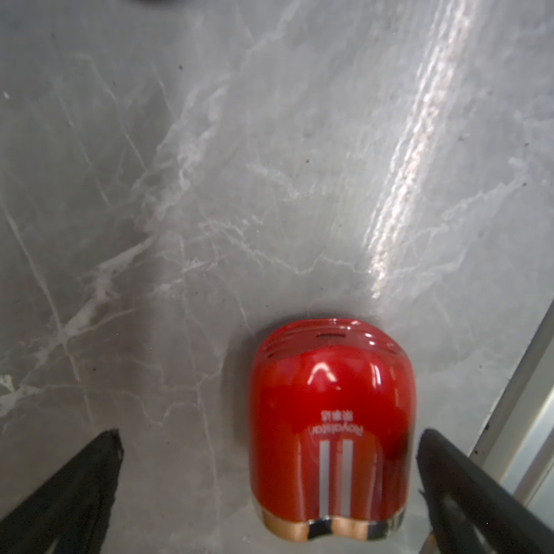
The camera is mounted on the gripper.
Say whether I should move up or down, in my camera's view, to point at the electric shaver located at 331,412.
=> up
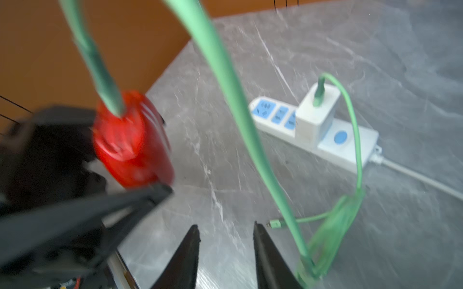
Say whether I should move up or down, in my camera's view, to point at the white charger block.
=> up
